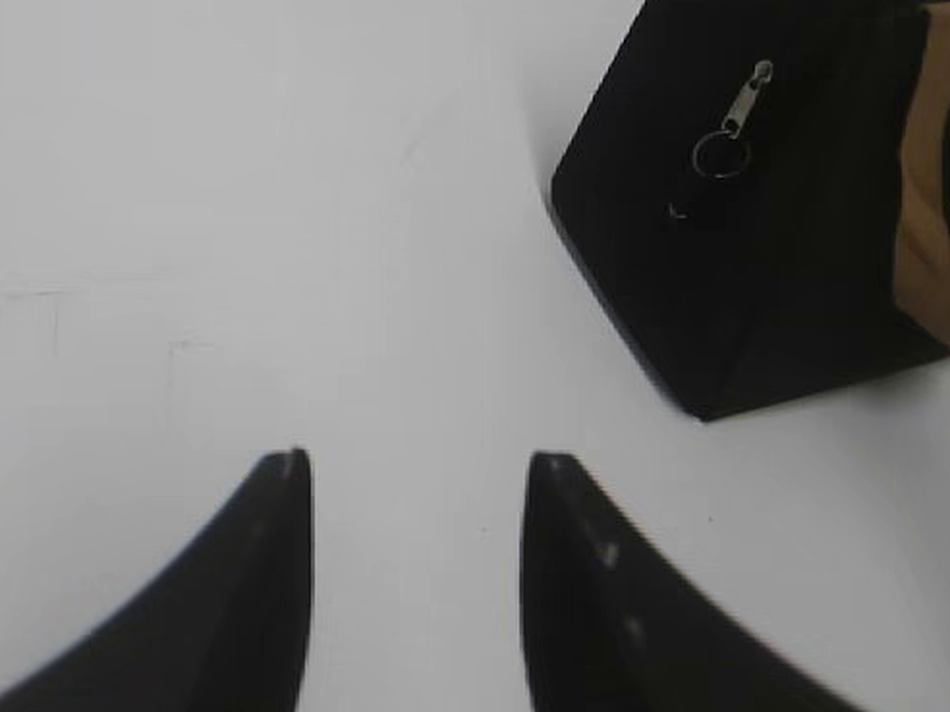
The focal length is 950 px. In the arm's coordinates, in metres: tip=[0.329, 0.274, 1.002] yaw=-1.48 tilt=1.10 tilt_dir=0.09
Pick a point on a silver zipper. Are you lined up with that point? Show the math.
Silver zipper: at (738, 112)
Where the gripper would land if lowered straight down: below the picture
Error right in the picture ≈ 0.129 m
Error up in the picture ≈ 0.240 m
Picture right, in the arm's axes = (cos(yaw), sin(yaw)) = (cos(-1.48), sin(-1.48)) = (0.091, -0.996)
Picture up, in the arm's axes = (-sin(yaw), cos(yaw)) = (0.996, 0.091)
Move = error right × picture right + error up × picture up = 0.129 × (0.091, -0.996) + 0.240 × (0.996, 0.091) = (0.251, -0.107) m
Target = tip + move = (0.329, 0.274) + (0.251, -0.107) = (0.580, 0.167) m
Length of the move = √(0.251² + (-0.107)²) = 0.273 m
Lined up (within 0.02 m)? 0.273 ≥ 0.02, so no
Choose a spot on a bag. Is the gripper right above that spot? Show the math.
Bag: at (786, 219)
Where the gripper would land if lowered straight down: below the picture
Error right in the picture ≈ 0.144 m
Error up in the picture ≈ 0.199 m
Picture right, in the arm's axes = (cos(yaw), sin(yaw)) = (cos(-1.48), sin(-1.48)) = (0.091, -0.996)
Picture up, in the arm's axes = (-sin(yaw), cos(yaw)) = (0.996, 0.091)
Move = error right × picture right + error up × picture up = 0.144 × (0.091, -0.996) + 0.199 × (0.996, 0.091) = (0.211, -0.125) m
Target = tip + move = (0.329, 0.274) + (0.211, -0.125) = (0.540, 0.149) m
Length of the move = √(0.211² + (-0.125)²) = 0.245 m
Lined up (within 0.02 m)? 0.245 ≥ 0.02, so no
